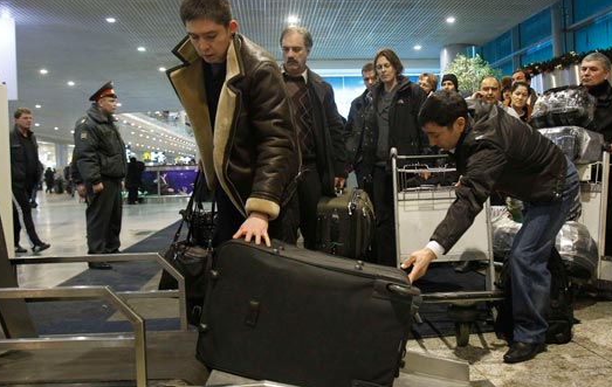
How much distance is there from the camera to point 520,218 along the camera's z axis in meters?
4.12

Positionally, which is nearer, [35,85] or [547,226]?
[547,226]

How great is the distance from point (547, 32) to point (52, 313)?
39.3 ft

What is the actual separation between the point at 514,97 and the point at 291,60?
2.52 meters

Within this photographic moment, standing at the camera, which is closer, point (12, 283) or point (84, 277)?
point (12, 283)

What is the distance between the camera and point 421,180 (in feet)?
13.5

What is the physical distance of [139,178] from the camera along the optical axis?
18.1m

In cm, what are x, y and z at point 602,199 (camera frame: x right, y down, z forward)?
(220, 4, 389)

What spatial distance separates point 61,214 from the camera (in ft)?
44.3

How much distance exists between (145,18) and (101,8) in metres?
0.97

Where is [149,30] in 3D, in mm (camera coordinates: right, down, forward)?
(-3696, -3833, 12277)

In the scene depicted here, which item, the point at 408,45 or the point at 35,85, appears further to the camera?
the point at 35,85

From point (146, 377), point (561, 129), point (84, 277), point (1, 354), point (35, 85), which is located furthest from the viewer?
point (35, 85)

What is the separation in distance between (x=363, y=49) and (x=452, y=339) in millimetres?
12116

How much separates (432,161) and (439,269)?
4.09ft

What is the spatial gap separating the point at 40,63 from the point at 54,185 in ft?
75.1

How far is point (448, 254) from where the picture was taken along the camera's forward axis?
3.52 metres

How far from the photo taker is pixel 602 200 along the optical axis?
3892 mm

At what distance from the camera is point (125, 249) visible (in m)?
7.06

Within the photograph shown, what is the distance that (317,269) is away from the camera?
1597mm

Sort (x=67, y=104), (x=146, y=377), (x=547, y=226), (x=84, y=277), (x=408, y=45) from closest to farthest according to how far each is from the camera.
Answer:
(x=146, y=377) < (x=547, y=226) < (x=84, y=277) < (x=408, y=45) < (x=67, y=104)

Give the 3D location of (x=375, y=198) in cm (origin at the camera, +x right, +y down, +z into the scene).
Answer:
(56, 4, 426)

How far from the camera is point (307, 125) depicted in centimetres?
323
